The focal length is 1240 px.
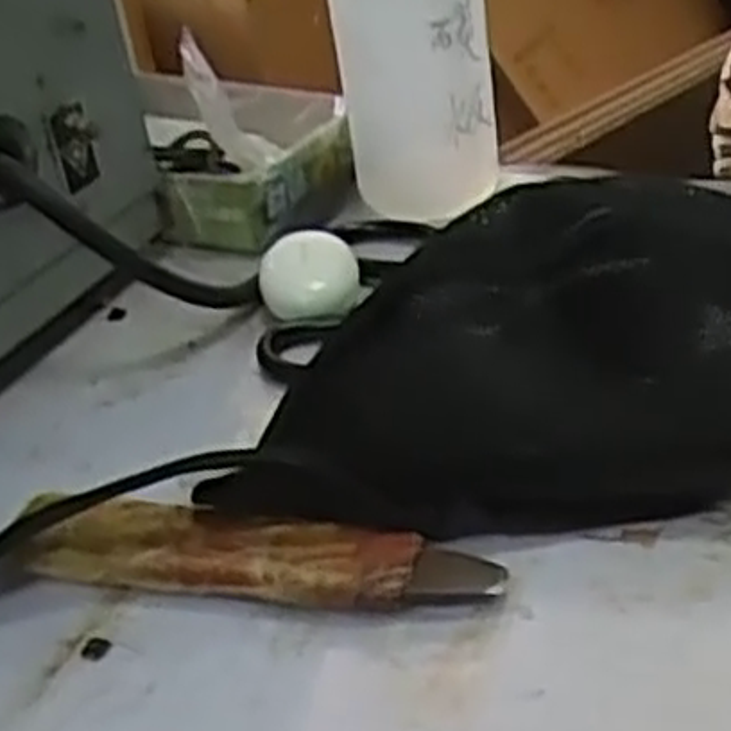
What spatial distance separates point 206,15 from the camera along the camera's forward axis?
217.0cm

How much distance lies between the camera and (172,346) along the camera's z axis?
1.981 ft

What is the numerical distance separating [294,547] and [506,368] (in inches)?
4.01

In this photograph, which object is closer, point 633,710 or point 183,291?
point 633,710

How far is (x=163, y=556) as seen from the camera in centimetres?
44.7

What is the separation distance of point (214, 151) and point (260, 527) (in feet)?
1.061

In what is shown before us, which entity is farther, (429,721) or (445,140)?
(445,140)

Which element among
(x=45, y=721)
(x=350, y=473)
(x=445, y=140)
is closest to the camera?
(x=45, y=721)

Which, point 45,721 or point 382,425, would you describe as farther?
point 382,425

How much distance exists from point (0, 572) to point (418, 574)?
0.506ft

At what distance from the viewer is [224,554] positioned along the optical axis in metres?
0.441

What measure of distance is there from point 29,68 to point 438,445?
0.874ft

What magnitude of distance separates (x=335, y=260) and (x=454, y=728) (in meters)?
0.289

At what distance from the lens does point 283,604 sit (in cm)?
43.2

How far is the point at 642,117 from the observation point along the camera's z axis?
105.5 centimetres

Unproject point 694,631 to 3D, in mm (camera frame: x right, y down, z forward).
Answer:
(108, 88, 397)

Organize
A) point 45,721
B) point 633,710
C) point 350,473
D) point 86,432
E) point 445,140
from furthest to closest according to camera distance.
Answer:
point 445,140, point 86,432, point 350,473, point 45,721, point 633,710

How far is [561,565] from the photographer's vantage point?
431 mm

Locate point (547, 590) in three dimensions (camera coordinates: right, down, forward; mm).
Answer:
(63, 78, 421)

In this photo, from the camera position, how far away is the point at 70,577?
459mm

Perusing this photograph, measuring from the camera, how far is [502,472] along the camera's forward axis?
0.442m

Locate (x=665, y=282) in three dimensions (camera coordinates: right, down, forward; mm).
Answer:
(110, -31, 448)

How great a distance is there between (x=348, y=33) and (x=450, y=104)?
64 mm
